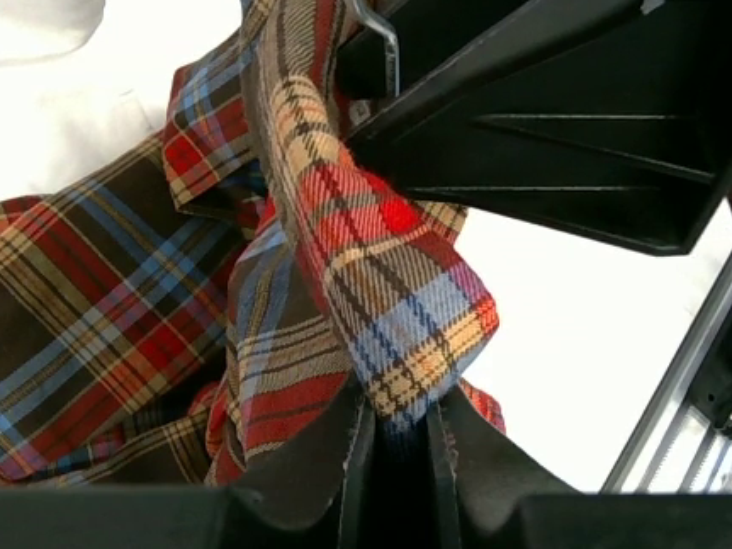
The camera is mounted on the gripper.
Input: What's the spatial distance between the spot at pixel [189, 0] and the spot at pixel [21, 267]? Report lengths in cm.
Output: roughly 27 centimetres
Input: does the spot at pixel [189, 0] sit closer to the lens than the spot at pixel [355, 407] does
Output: nope
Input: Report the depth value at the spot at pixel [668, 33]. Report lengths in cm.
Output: roughly 12 centimetres
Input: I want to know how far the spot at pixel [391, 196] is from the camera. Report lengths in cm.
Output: roughly 13 centimetres
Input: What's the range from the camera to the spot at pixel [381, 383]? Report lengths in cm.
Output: roughly 11 centimetres
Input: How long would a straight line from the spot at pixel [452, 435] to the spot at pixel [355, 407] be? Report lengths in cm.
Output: roughly 2 centimetres
